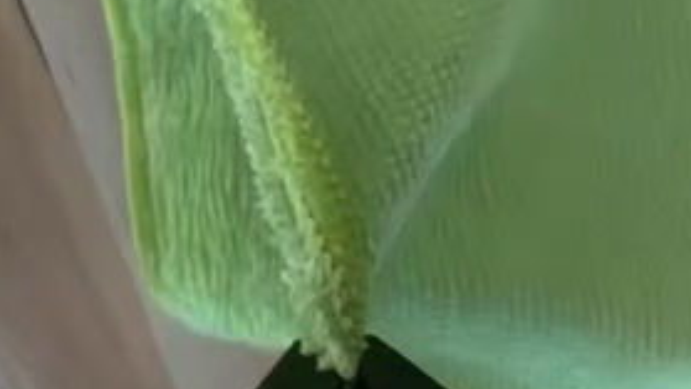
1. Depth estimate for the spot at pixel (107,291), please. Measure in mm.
169 mm.
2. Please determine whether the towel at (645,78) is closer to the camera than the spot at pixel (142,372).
Yes.
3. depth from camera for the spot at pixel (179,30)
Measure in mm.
139 mm.
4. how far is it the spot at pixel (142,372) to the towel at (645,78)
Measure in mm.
117 mm.
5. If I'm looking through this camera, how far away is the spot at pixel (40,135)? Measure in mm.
160 mm.
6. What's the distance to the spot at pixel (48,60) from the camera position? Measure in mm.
156 mm.
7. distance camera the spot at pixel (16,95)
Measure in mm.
158 mm.
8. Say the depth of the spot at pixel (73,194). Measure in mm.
163 mm.
